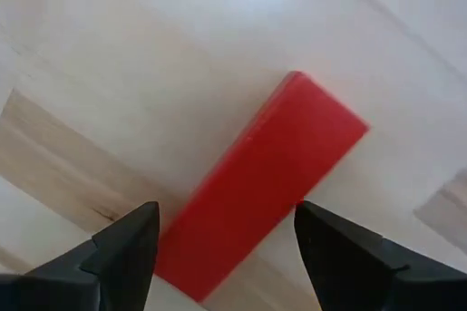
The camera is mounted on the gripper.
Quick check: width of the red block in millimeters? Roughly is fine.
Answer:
32
